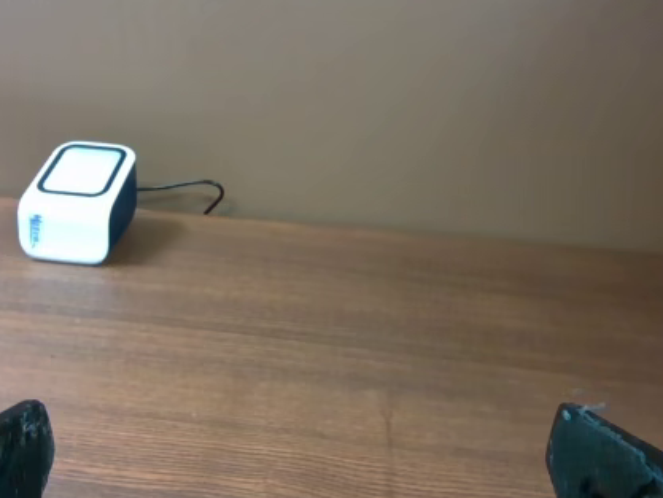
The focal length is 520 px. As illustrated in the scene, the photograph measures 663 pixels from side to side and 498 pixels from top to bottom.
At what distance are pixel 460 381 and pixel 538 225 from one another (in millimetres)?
330

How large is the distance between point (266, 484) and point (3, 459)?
0.244m

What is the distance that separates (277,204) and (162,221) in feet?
0.460

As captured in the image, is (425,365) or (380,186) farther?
(380,186)

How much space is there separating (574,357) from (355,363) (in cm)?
19.3

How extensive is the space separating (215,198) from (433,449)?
1.349 ft

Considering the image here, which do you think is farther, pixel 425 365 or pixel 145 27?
pixel 145 27

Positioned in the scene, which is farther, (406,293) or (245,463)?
(406,293)

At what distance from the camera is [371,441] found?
1.108 ft

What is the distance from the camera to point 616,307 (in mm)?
539

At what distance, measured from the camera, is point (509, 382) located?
41.0 centimetres

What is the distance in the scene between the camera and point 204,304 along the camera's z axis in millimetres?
455

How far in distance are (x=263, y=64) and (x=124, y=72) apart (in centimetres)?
15.8

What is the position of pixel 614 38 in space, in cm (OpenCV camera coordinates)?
(30.5, -22.7, 56.7)

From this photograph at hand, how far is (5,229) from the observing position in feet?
1.755

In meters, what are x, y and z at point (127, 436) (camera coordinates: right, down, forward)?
(-0.127, 0.117, 0.315)

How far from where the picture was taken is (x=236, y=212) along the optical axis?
2.112 ft

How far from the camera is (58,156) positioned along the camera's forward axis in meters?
0.518

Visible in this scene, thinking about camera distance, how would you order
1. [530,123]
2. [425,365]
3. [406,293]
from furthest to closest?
[530,123], [406,293], [425,365]

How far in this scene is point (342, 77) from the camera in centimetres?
57.7

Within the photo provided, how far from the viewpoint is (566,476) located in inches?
3.63

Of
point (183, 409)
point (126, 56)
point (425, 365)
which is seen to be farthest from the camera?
point (126, 56)

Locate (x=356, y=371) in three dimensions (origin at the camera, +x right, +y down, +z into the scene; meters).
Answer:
(0.019, 0.093, 0.398)
